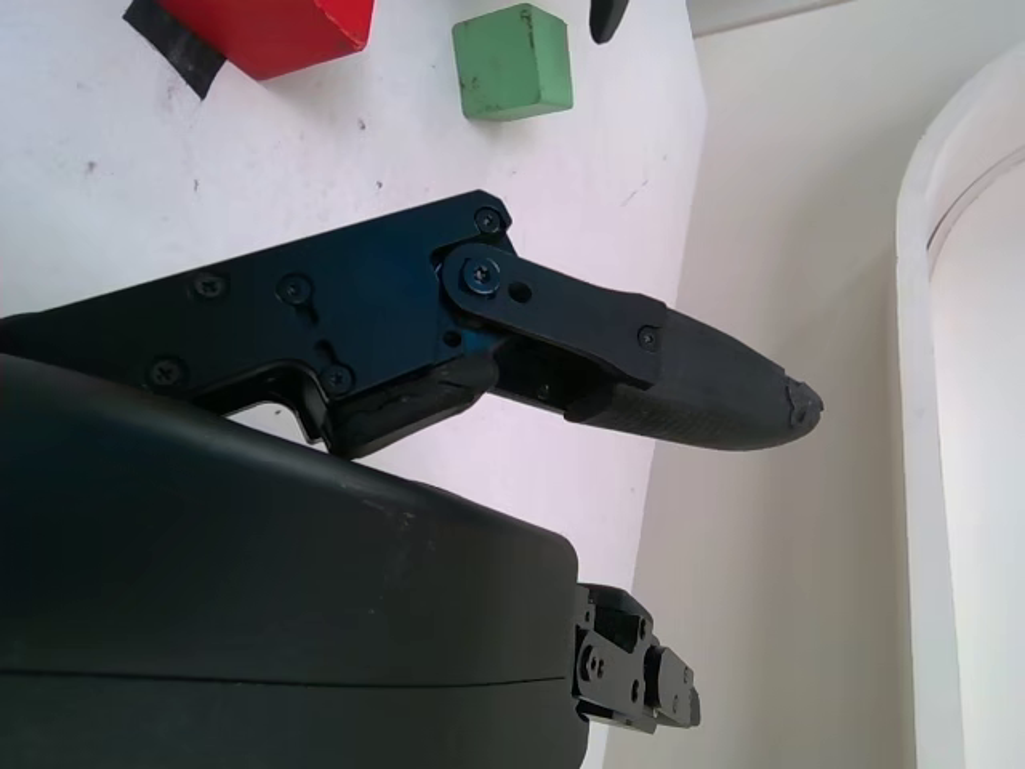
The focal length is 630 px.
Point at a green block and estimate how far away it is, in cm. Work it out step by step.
Position in the image: (513, 63)
Edges: (458, 70), (569, 54)
Apparent span = sqrt((569 - 458)^2 + (70 - 54)^2) = 112 px
Physical span ≈ 6.4 cm
Depth = focal length * physical span / apparent span = 630 * 6.4 / 112 = 36.0 cm
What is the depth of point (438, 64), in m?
0.330
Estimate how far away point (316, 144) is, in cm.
25.5
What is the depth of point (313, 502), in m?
0.063
